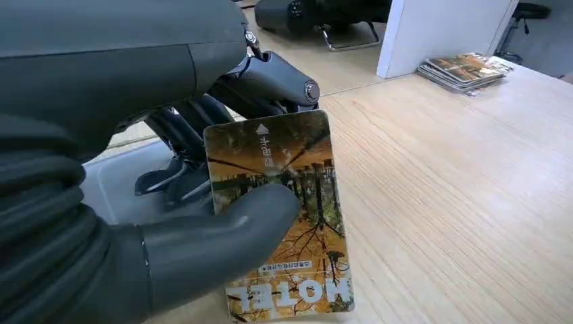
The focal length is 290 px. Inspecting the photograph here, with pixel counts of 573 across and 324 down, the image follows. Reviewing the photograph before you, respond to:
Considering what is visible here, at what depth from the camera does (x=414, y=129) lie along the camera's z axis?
9.22 inches

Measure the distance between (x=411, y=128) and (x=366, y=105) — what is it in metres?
0.046

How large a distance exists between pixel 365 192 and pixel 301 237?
7.0cm

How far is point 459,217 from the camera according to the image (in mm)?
165

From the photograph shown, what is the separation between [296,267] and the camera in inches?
4.86

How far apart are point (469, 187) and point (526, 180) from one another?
4.4 centimetres

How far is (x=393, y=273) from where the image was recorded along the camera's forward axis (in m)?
0.137

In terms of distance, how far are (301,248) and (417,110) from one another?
7.59 inches

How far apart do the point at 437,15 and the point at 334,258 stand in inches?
10.88

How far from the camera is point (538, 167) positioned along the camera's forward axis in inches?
7.99

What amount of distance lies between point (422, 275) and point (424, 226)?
1.23 inches

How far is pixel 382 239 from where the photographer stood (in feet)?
0.496

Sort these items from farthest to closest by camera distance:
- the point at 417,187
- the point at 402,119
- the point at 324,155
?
1. the point at 402,119
2. the point at 417,187
3. the point at 324,155

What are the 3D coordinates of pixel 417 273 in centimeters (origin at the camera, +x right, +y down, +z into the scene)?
(6.1, 5.3, 13.8)

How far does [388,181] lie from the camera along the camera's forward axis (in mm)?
186

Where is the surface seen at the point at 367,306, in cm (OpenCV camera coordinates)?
(3.3, 6.2, 12.4)

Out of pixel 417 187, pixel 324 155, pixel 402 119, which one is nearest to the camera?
pixel 324 155

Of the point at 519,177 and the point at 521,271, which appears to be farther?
the point at 519,177

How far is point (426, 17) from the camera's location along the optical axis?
10.99 inches

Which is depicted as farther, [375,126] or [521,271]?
[375,126]

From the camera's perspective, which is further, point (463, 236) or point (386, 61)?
point (386, 61)

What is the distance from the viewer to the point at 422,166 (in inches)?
7.83

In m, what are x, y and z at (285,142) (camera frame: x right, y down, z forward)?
(-0.002, -0.009, 0.125)
